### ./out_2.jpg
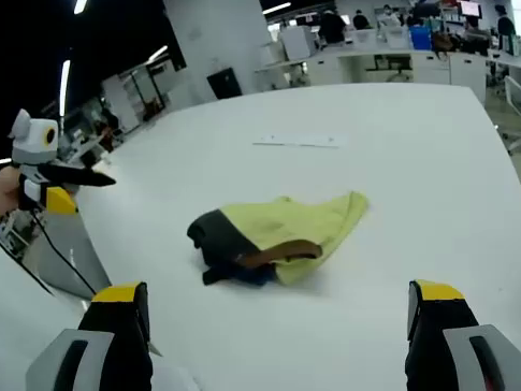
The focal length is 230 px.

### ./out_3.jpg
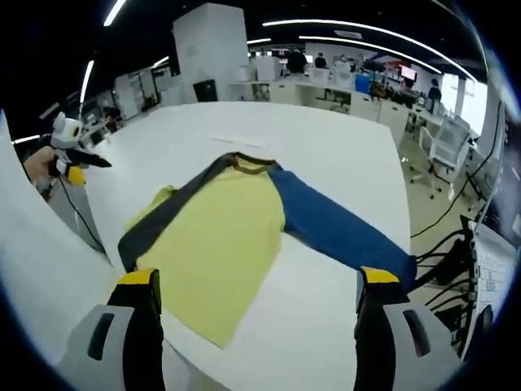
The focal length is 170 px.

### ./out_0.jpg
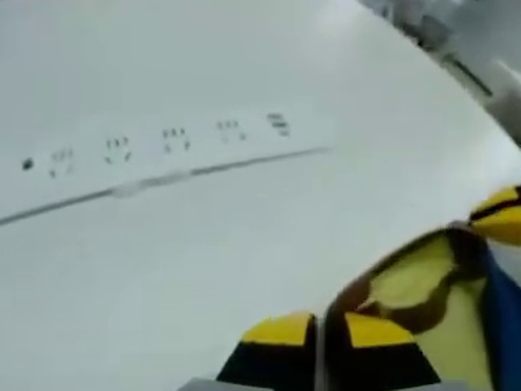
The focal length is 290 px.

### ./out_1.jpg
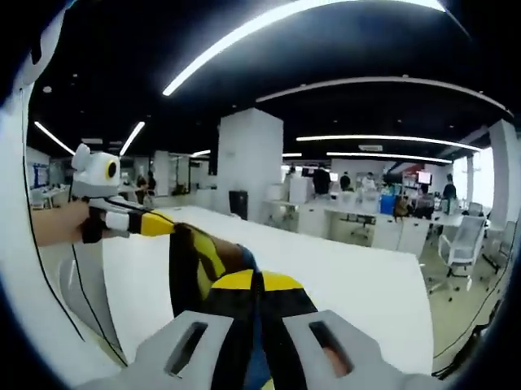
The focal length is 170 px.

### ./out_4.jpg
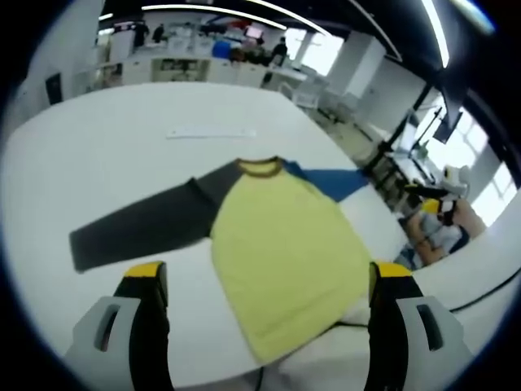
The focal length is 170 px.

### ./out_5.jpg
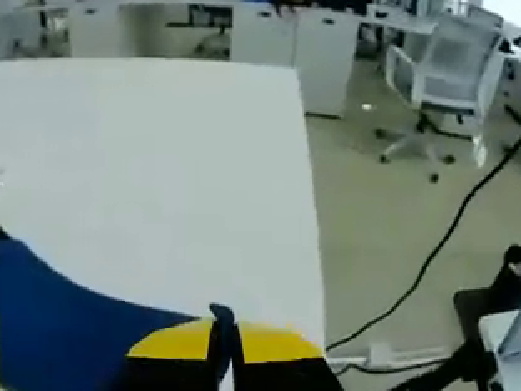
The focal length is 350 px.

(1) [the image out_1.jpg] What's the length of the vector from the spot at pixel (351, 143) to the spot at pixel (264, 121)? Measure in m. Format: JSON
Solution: {"answer_m": 3.58}
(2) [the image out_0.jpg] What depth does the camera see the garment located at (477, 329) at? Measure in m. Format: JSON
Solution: {"answer_m": 0.14}
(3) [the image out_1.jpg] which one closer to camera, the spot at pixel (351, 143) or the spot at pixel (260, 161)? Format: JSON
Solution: {"answer": "spot at pixel (260, 161)"}
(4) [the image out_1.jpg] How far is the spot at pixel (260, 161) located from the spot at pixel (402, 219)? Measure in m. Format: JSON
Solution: {"answer_m": 2.75}
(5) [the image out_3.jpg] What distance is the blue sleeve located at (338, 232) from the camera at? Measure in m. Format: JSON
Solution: {"answer_m": 0.31}
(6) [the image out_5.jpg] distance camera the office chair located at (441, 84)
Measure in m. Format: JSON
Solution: {"answer_m": 1.63}
